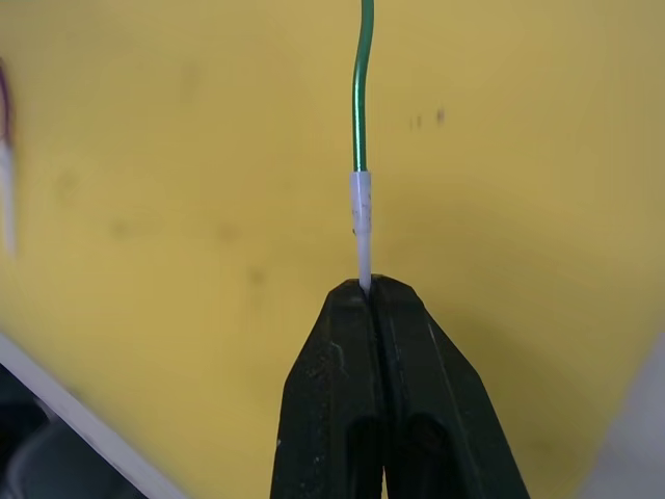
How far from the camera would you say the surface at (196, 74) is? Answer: 16.7cm
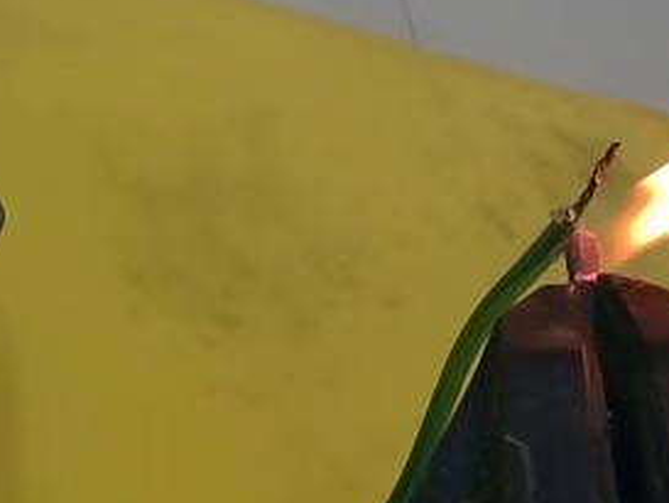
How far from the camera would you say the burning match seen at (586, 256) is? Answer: 10.4cm
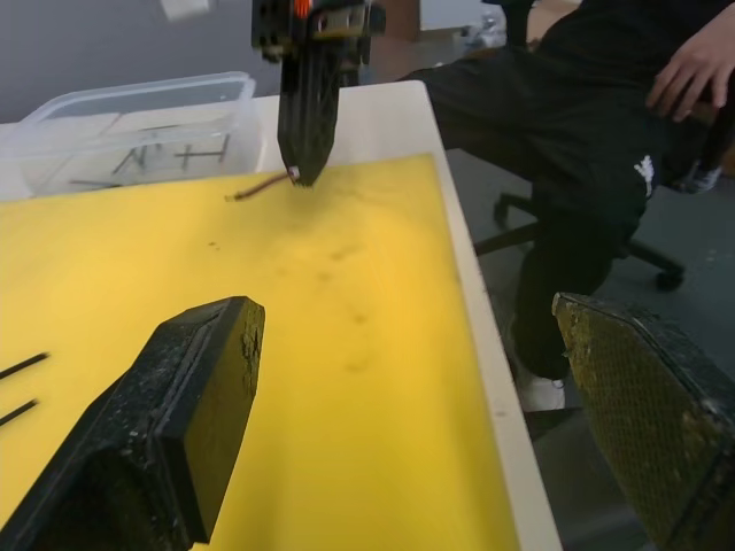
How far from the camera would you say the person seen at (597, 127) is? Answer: 81.7cm
